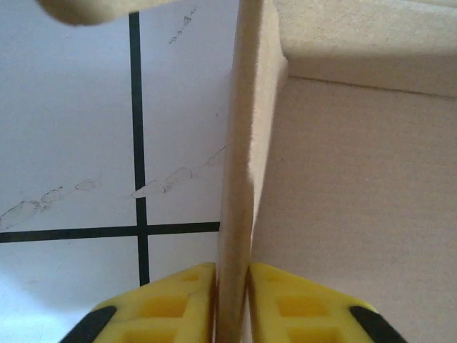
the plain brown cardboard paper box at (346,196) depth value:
11.6 centimetres
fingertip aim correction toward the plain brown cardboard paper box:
right 4.8 centimetres, then up 1.2 centimetres
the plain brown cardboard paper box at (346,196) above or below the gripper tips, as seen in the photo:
above
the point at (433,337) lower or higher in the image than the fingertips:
lower
